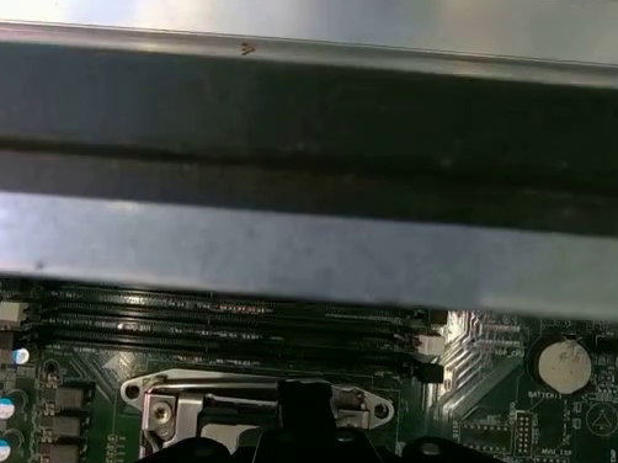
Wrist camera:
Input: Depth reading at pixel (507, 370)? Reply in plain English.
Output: Roughly 19 cm from the viewpoint.
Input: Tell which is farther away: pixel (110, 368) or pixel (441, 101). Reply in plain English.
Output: Looks like pixel (110, 368).
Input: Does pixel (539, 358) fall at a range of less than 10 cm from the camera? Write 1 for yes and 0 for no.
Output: 0
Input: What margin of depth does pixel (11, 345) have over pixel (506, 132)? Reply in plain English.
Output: Pixel (11, 345) is farther by 12 cm.
